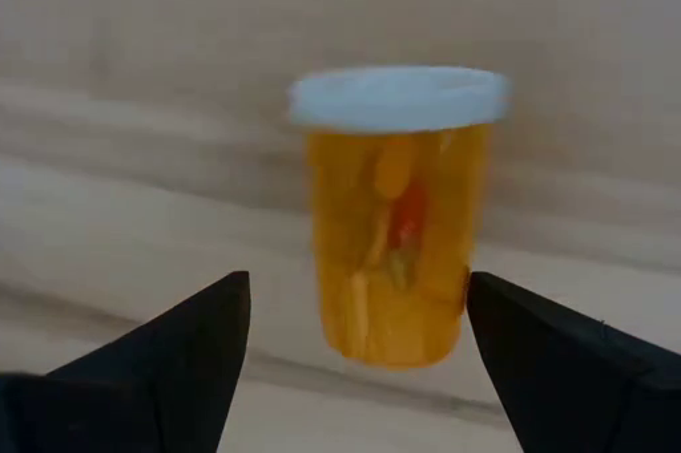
Where is the orange medicine bottle at (397, 227) left-right relative to the gripper fingers, and how far (cm)?
right by 0.8
How far should the end effector advance along its axis to be level with the orange medicine bottle at (397, 227) (cm)?
0.5
